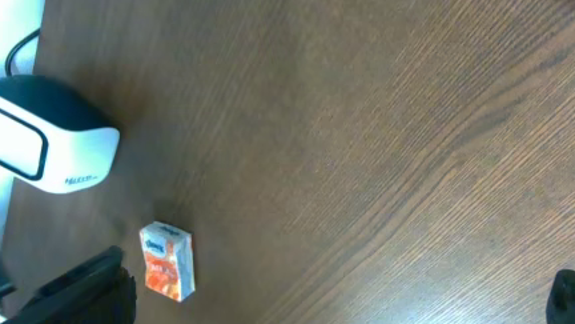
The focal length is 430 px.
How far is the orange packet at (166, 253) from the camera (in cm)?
49.4
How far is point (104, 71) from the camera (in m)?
0.443
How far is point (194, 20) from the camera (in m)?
0.372
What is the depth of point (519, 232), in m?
0.303
